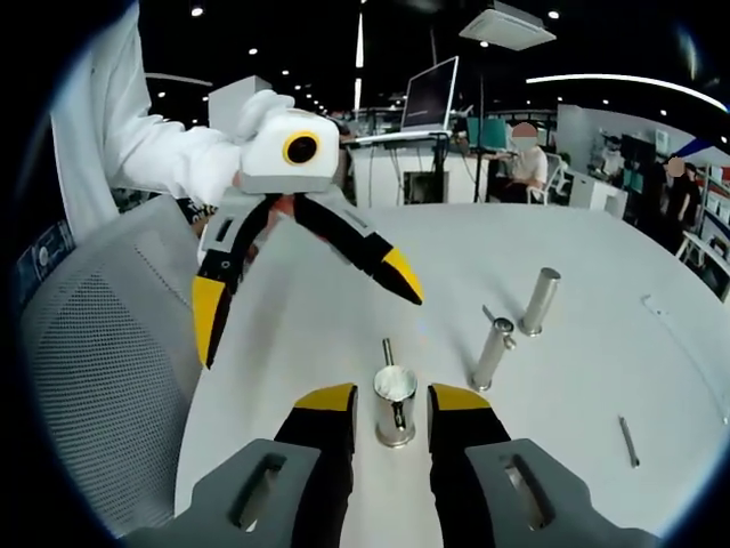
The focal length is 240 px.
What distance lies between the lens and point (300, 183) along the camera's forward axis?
16.9 cm

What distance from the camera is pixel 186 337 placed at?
19.0 cm

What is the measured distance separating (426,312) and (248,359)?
17.3 cm

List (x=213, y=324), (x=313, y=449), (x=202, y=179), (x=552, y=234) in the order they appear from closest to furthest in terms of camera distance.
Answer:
(x=313, y=449)
(x=213, y=324)
(x=202, y=179)
(x=552, y=234)

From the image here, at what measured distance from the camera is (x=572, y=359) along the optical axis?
0.523 ft

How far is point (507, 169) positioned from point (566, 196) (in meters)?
1.452

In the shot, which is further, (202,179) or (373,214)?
(373,214)

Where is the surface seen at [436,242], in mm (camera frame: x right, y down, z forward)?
(89, -57, 365)

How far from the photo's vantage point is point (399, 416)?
3.71 inches

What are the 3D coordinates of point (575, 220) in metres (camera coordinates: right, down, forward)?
(0.535, -0.160, 0.486)

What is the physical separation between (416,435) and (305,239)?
353 millimetres

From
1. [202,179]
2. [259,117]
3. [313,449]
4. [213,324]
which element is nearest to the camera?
[313,449]

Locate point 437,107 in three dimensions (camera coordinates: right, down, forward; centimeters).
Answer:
(16.5, -48.3, 54.5)

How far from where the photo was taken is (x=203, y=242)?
0.122 m

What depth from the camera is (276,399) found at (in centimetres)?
15.4

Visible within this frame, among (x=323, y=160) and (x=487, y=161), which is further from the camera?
(x=487, y=161)

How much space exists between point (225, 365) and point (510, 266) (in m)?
0.354

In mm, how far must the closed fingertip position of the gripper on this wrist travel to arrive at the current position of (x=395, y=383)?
33

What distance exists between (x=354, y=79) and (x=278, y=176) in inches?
206.66

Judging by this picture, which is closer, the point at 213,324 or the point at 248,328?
the point at 213,324

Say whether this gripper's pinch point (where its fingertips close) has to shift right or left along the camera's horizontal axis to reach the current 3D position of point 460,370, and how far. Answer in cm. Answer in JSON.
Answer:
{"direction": "right", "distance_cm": 5.9}

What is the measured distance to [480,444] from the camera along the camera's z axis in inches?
2.38

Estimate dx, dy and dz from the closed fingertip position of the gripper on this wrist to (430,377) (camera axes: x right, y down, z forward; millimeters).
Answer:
(35, 12, 44)

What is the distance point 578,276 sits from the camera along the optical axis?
10.52 inches

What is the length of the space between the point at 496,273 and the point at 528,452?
0.874 feet

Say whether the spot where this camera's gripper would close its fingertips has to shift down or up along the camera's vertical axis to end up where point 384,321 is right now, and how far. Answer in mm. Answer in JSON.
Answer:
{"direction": "up", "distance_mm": 23}

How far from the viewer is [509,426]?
0.409 feet
